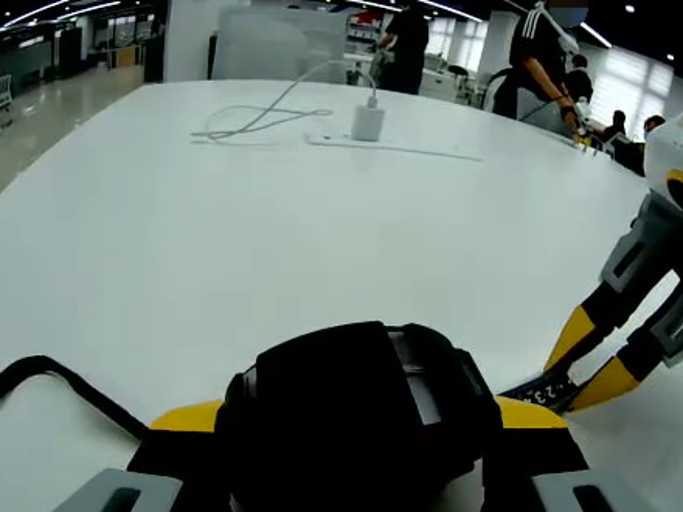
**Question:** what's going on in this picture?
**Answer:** a gripper holds a black object up close while another gripper on the right holds a dark strip with white numbers, with a white charger and cable further back and people in the background.

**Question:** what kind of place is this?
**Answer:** an open office or lab space

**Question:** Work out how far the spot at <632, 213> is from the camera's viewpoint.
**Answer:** 0.531m.

